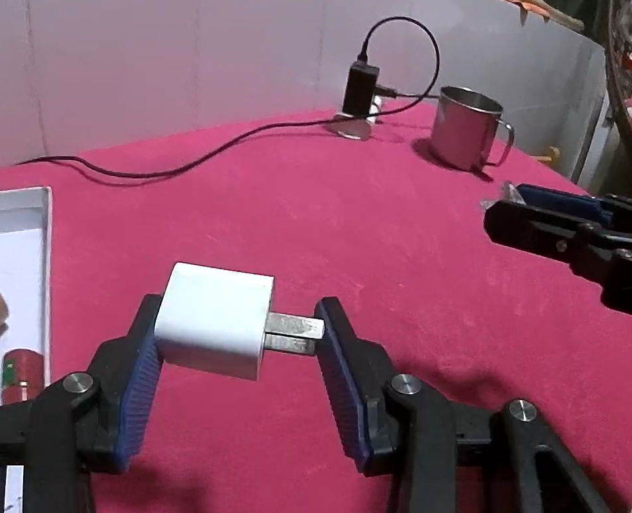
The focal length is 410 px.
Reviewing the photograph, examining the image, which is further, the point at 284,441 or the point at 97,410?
the point at 284,441

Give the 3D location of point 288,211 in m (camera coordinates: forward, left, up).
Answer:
(0.378, 0.025, 0.042)

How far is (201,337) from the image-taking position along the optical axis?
0.10 meters

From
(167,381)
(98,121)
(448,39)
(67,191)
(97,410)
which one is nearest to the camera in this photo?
(97,410)

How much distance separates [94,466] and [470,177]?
0.52m

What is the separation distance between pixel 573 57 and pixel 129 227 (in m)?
1.71

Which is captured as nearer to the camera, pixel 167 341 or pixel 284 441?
pixel 167 341

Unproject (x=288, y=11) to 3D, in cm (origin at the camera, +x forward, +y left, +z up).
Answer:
(46.6, 2.4, 32.0)

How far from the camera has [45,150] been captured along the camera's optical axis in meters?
0.38

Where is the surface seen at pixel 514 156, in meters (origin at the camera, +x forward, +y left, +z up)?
(0.579, -0.322, 0.145)

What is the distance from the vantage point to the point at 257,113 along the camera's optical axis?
53.2 centimetres

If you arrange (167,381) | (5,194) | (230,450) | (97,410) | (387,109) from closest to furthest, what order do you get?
(97,410)
(230,450)
(167,381)
(5,194)
(387,109)

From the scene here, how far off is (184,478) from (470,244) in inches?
12.68

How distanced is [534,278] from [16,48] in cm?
57.0

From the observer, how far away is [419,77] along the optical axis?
0.70m

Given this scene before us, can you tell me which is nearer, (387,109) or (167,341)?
(167,341)

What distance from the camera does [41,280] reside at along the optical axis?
25.2 cm

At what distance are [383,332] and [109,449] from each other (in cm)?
23.9

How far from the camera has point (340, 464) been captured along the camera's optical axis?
0.670 ft

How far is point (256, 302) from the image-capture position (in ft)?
0.34

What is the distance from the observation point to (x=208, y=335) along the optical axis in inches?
3.82

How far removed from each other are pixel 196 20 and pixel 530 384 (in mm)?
492

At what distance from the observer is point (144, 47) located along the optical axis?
38.2 cm
